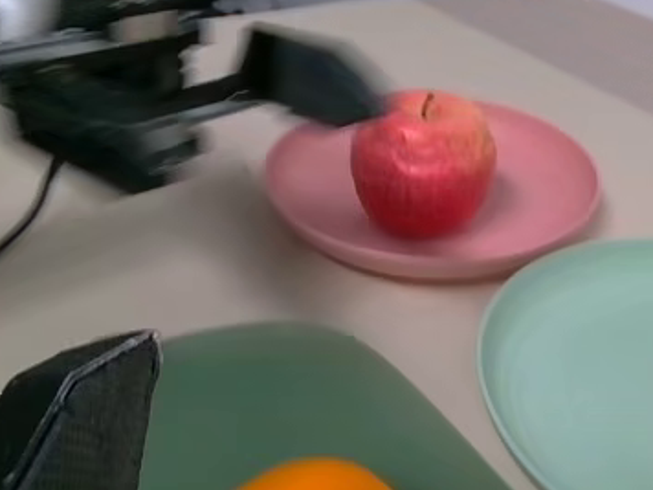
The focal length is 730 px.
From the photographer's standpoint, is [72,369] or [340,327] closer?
[72,369]

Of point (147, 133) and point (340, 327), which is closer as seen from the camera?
point (147, 133)

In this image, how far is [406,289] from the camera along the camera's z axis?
367 mm

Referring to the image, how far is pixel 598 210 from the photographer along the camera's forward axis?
1.428ft

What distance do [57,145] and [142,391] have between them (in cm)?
18.4

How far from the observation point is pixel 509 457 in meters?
0.274

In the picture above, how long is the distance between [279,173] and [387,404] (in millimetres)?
191

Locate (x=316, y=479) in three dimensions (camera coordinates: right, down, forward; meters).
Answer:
(-0.003, 0.066, 0.200)

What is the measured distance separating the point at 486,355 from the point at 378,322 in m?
0.056

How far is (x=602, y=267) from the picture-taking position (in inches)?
14.61

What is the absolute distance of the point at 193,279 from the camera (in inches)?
14.74

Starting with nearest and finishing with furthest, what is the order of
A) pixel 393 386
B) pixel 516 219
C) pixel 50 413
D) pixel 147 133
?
pixel 50 413 < pixel 147 133 < pixel 393 386 < pixel 516 219

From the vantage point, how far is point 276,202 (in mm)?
406

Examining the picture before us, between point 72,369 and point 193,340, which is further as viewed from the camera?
point 193,340

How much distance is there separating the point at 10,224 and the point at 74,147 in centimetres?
19.8

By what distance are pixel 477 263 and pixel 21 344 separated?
0.726 feet

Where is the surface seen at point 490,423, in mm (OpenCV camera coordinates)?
(67, 72, 289)

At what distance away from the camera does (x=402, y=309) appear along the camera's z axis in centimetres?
35.3

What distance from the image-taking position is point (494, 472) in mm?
267

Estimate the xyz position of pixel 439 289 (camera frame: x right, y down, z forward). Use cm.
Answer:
(5.7, 2.3, 36.7)

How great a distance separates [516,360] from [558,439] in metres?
0.048

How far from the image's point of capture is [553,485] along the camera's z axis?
0.842ft

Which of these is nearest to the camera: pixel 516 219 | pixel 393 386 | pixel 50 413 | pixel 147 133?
pixel 50 413
